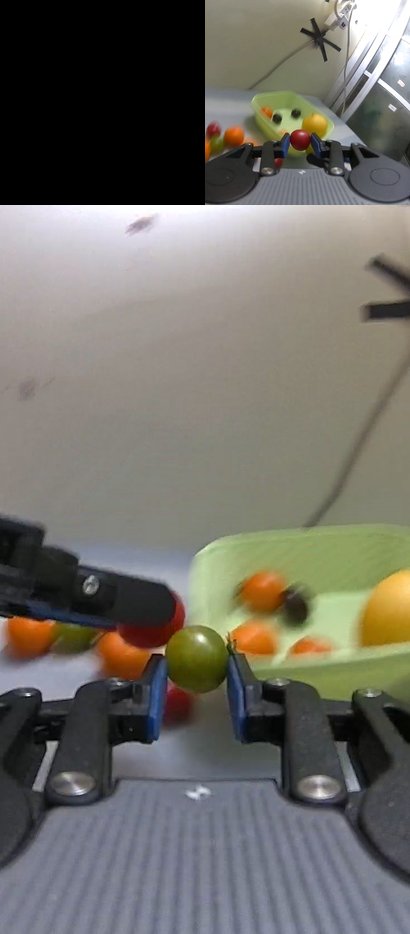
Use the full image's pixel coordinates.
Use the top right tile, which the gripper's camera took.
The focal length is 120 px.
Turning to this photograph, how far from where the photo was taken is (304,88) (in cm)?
54.1

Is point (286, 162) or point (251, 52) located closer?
point (286, 162)

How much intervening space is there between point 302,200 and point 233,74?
0.37 m

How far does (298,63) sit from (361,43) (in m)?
0.38

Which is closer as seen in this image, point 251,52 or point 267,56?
point 251,52

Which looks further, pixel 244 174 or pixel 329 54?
pixel 329 54

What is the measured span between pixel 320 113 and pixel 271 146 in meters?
0.26

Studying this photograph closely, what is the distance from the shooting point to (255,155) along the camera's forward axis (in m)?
0.09

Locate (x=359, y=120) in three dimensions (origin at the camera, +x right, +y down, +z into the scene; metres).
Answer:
(0.268, 0.090, 0.558)

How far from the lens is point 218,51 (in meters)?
0.23

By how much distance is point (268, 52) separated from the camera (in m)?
0.34

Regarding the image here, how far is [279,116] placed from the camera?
283 mm

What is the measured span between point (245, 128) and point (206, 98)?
0.15 meters

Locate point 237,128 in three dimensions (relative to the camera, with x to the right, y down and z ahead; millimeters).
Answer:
(-120, 45, 175)

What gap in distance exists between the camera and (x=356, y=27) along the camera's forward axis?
46.1cm

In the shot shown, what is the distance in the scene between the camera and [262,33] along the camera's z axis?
28.3 centimetres

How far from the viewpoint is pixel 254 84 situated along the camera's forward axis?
376 millimetres
